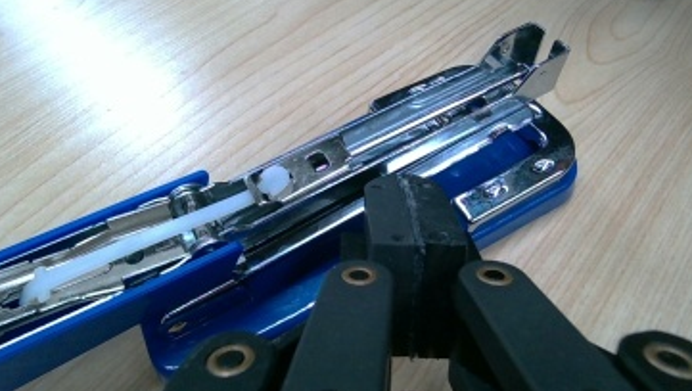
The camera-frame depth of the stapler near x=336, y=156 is 10.4 cm.
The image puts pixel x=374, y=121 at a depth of 11.5 cm.
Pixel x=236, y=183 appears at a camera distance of 10.1 cm.
